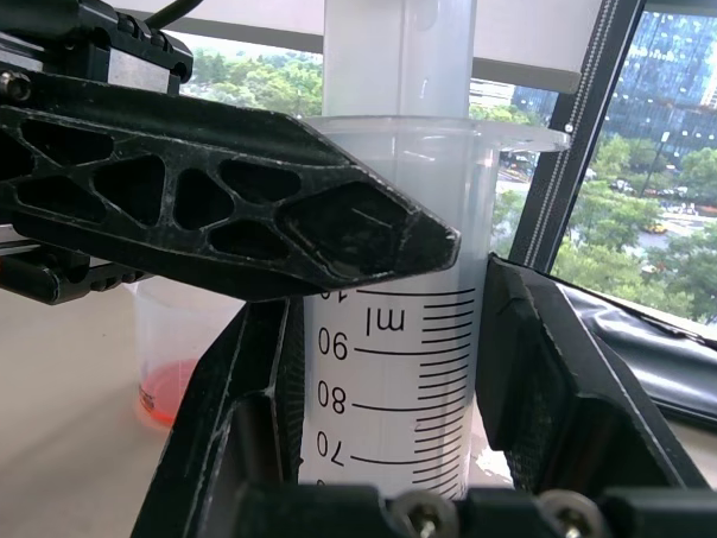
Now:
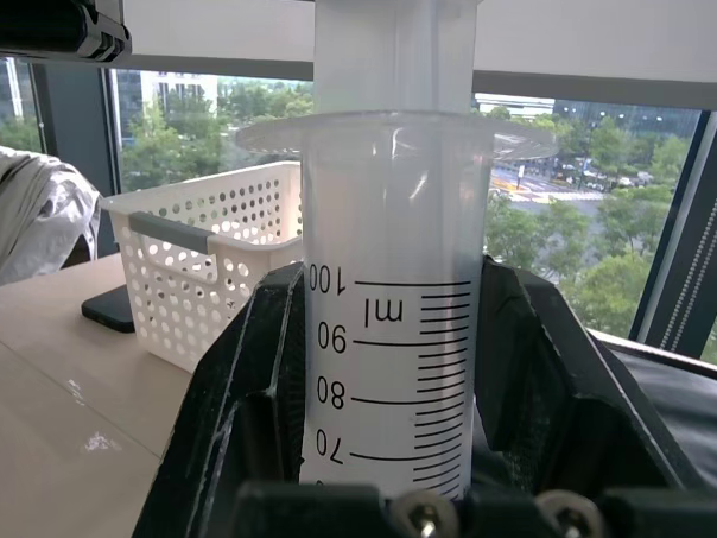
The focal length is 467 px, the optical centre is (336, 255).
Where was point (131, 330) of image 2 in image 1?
hidden
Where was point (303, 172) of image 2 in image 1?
moved
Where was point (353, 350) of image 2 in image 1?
moved
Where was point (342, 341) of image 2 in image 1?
moved
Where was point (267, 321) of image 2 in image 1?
on the gripper
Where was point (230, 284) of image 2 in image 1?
hidden
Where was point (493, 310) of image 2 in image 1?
on the gripper
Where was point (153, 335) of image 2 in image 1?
hidden
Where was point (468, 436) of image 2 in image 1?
on the gripper
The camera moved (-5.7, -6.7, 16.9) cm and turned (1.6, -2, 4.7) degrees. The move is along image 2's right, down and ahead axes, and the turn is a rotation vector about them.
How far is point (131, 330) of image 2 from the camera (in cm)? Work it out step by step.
Match in image 1: hidden, so can't triangulate
Estimated depth ≈ 38.3 cm
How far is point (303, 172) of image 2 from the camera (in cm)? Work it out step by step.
Match in image 1: it moved, so can't triangulate
Estimated depth ≈ 8.7 cm
